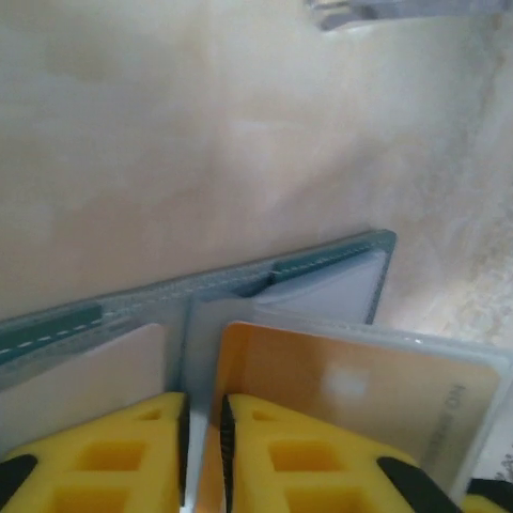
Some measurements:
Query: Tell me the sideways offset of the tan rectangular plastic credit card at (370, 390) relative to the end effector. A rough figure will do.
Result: The arm's lateral step to align the jaws with the tan rectangular plastic credit card at (370, 390) is 0.03 m to the right.
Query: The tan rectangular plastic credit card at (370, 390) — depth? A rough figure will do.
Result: The estimated depth of the tan rectangular plastic credit card at (370, 390) from the camera is 0.08 m.
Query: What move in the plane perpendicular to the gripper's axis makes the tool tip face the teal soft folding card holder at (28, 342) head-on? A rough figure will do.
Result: For a straight-on approach to the teal soft folding card holder at (28, 342), shift the end effector 0.03 m to the left and 0.03 m up.
